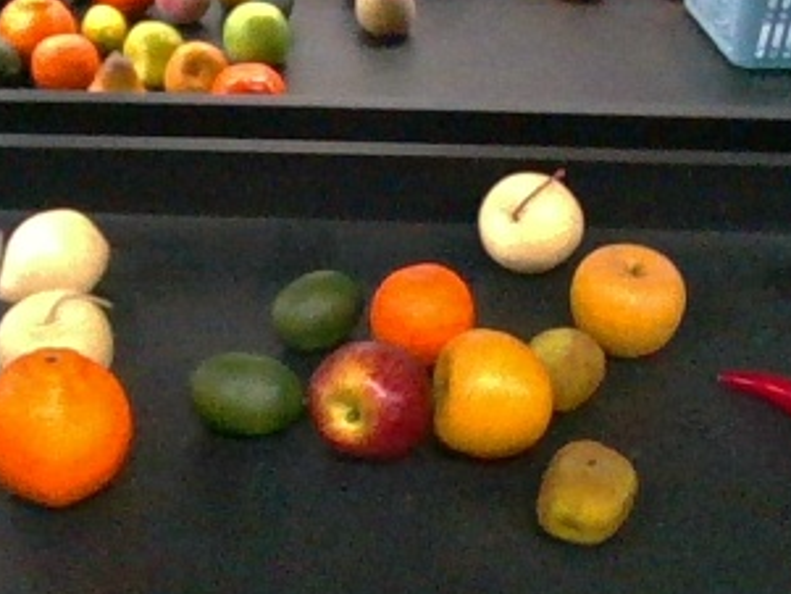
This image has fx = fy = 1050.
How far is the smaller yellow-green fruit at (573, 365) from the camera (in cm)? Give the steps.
Physical size ~ 5.6 cm
Edges: (558, 328), (588, 401)
Apparent size = sqrt((588 - 558)**2 + (401 - 328)**2) = 79 px
Distance = focal length * physical size / apparent size = 1050 * 5.6 / 79 = 74.4 cm
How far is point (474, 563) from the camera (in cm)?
63.5
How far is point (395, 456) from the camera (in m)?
0.701
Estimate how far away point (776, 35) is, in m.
1.319
